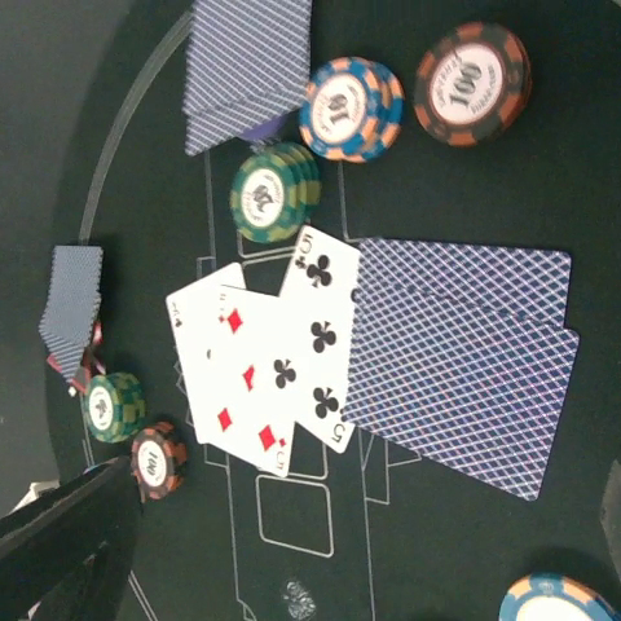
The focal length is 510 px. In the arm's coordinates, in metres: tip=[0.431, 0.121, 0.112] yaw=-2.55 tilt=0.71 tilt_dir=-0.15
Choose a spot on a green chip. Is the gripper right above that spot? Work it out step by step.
Green chip: at (268, 210)
Spot straight below the gripper: (519, 408)
Error right in the image ≈ -0.107 m
Error up in the image ≈ 0.079 m
Image right, in the arm's axes = (cos(yaw), sin(yaw)) = (cos(-2.55), sin(-2.55)) = (-0.830, -0.558)
Image up, in the arm's axes = (-sin(yaw), cos(yaw)) = (0.558, -0.830)
Move = error right × image right + error up × image up = -0.107 × (-0.830, -0.558) + 0.079 × (0.558, -0.830) = (0.133, -0.006) m
Goal = tip + move = (0.431, 0.121) + (0.133, -0.006) = (0.564, 0.115) m
Length of the move = √(0.133² + (-0.006)²) = 0.133 m
Lined up (within 0.02 m)? 0.133 ≥ 0.02, so no
